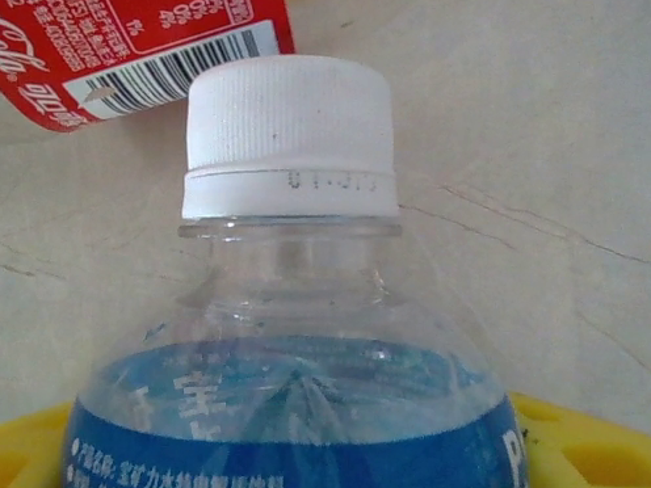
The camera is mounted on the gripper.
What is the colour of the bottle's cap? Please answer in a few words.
White
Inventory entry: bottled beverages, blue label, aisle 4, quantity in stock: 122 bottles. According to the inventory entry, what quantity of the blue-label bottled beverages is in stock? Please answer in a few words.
122 bottles
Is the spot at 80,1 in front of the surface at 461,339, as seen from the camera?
yes
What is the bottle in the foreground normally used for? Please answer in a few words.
Holding a drink
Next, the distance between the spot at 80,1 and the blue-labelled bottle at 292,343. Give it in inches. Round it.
2 inches
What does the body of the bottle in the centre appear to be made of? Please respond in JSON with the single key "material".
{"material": "clear plastic"}
